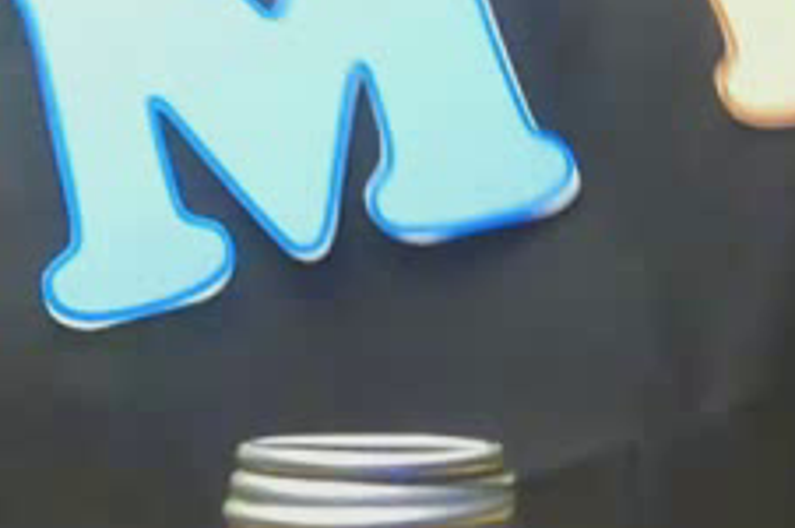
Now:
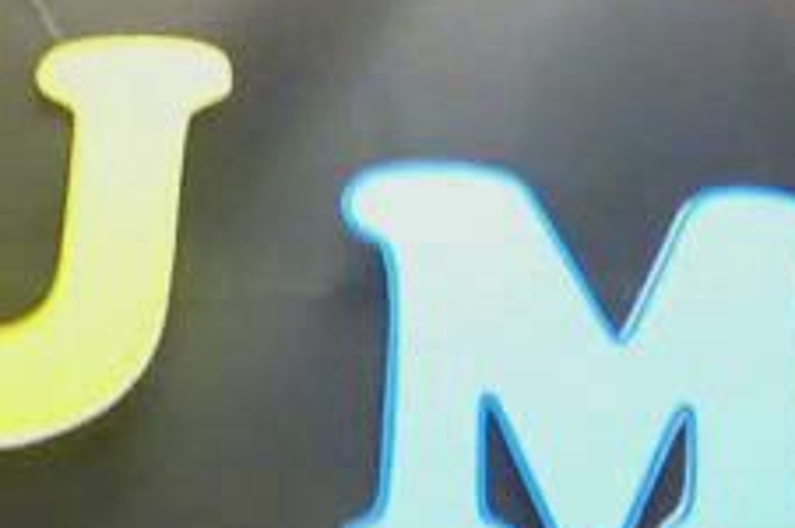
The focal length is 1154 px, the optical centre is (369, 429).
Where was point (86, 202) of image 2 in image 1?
out of view
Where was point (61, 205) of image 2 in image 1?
out of view
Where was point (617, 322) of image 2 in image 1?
[267, 0]
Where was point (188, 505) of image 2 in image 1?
out of view
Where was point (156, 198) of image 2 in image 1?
out of view
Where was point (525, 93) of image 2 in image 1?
out of view
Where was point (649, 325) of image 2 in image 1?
out of view
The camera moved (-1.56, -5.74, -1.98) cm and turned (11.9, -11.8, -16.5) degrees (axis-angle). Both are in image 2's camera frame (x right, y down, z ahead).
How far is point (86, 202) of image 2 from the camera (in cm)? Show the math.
Match in image 1: out of view, so can't triangulate
Depth by eye ≈ 65.1 cm
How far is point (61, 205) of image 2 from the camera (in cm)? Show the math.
Match in image 1: out of view, so can't triangulate
Depth by eye ≈ 65.2 cm
